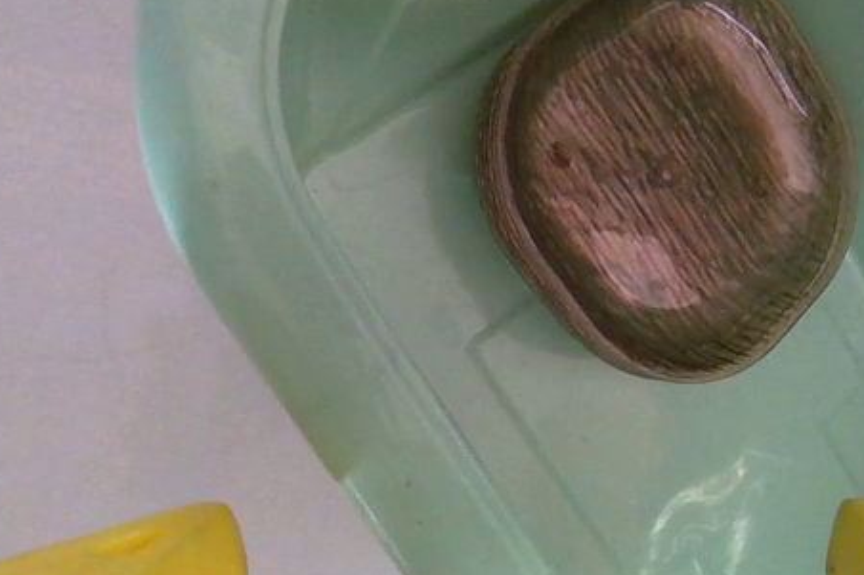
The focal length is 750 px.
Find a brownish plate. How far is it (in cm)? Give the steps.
Position in the image: (668, 167)
Edges: (552, 15), (795, 319)
Apparent size = √((795 − 552)² + (319 − 15)²) = 389 px
True size ≈ 14.5 cm
Depth = focal length × true size / apparent size = 750 × 14.5 / 389 = 28.0 cm
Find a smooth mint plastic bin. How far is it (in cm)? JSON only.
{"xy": [608, 533], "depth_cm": 30.7}
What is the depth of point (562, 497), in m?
0.300
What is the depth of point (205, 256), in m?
0.076
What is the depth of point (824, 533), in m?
0.347
